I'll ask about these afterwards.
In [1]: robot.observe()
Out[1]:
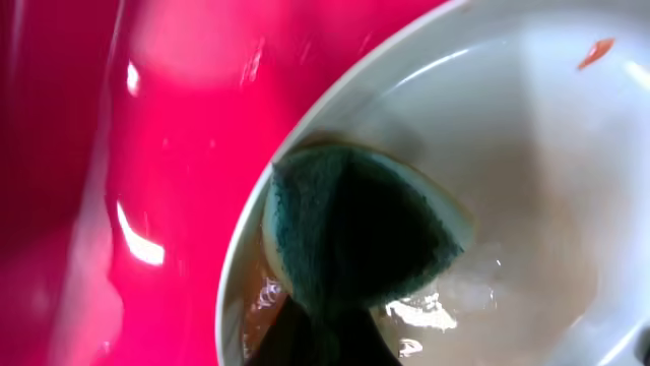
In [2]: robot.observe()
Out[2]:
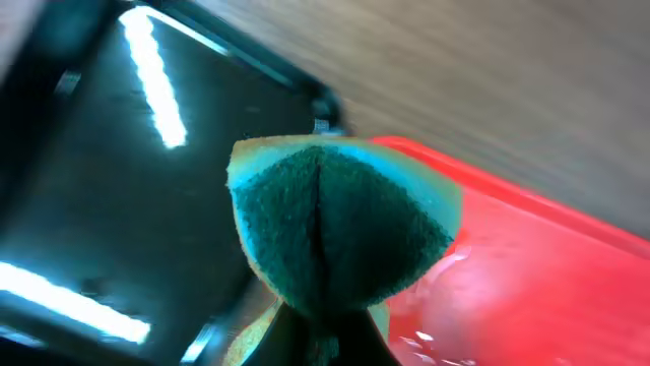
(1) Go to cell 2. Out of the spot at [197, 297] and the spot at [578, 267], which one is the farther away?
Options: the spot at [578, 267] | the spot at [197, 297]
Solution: the spot at [578, 267]
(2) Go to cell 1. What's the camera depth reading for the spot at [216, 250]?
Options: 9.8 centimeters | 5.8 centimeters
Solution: 9.8 centimeters
